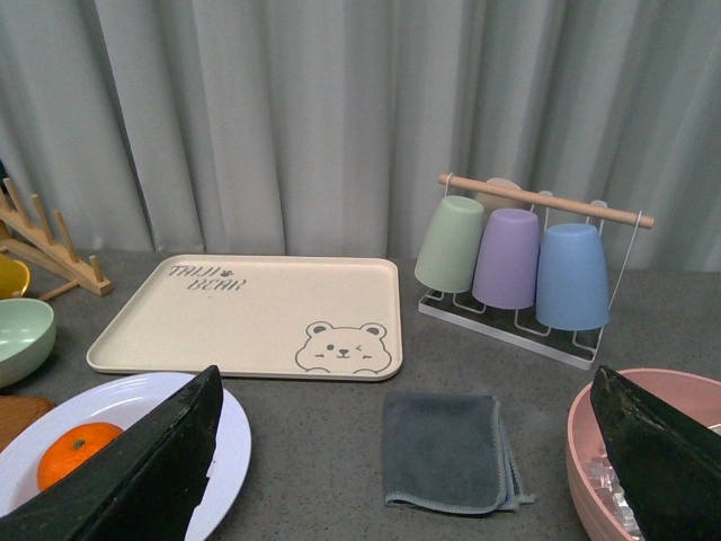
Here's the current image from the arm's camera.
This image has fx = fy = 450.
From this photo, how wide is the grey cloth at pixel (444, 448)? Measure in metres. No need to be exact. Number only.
0.12
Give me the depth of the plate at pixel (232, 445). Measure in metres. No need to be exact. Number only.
0.41
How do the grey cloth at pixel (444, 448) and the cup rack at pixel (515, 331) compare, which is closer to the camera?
grey cloth
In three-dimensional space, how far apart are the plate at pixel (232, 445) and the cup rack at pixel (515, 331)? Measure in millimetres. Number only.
379
